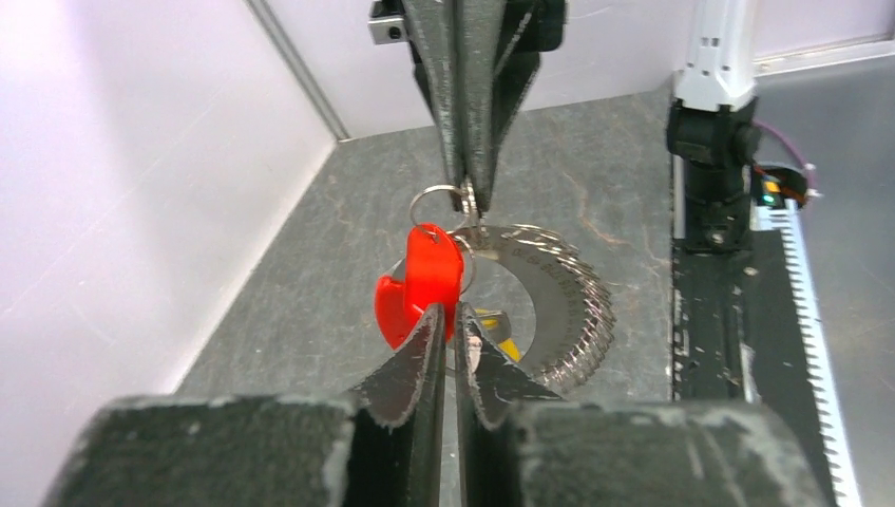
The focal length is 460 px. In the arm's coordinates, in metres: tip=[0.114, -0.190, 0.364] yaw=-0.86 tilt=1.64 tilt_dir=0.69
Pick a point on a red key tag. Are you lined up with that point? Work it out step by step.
Red key tag: at (430, 284)
Going straight down, the gripper lands at: (448, 311)
Offset right in the image ≈ -0.004 m
Offset up in the image ≈ 0.007 m
Image right, in the arm's axes = (cos(yaw), sin(yaw)) = (cos(-0.86), sin(-0.86)) = (0.652, -0.758)
Image up, in the arm's axes = (-sin(yaw), cos(yaw)) = (0.758, 0.652)
Move = offset right × image right + offset up × image up = -0.004 × (0.652, -0.758) + 0.007 × (0.758, 0.652) = (0.003, 0.008) m
Goal = tip + move = (0.114, -0.190) + (0.003, 0.008) = (0.117, -0.182) m
Distance to move = √(0.003² + 0.008²) = 0.009 m
Lined up (within 0.02 m)? 0.009 < 0.02, so yes
